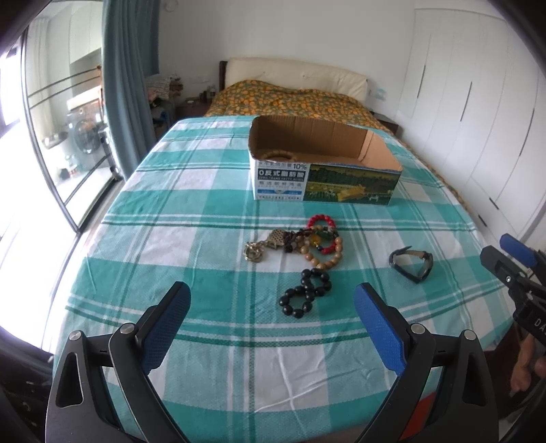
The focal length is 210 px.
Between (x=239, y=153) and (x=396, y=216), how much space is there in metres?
0.352

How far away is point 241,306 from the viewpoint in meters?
0.212

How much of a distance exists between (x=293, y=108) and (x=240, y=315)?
1.840 meters

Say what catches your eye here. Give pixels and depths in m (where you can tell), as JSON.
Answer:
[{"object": "open cardboard box", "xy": [324, 177], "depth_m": 0.307}, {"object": "dark wristwatch", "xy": [412, 264], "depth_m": 0.263}, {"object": "gold pendant", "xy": [254, 252], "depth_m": 0.262}, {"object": "black bead bracelet", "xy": [305, 296]}]

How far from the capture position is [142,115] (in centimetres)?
130.9

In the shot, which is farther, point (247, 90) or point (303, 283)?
point (247, 90)

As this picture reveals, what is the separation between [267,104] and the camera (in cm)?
161.7

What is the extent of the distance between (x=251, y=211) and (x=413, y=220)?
0.983 feet

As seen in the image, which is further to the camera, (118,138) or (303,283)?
(118,138)

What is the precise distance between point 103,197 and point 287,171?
5.862 feet

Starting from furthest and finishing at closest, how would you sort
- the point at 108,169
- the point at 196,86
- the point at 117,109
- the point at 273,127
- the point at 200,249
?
the point at 196,86, the point at 108,169, the point at 117,109, the point at 273,127, the point at 200,249

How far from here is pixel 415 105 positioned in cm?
171.2

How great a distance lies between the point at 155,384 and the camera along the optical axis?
0.137 meters

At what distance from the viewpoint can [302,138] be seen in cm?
44.0

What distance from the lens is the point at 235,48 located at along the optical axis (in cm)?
160.4

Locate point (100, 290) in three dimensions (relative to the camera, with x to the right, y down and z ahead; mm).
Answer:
(-220, 83, 195)

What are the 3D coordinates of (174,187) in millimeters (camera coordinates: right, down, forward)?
(-176, -68, 349)

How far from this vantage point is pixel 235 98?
1610 mm
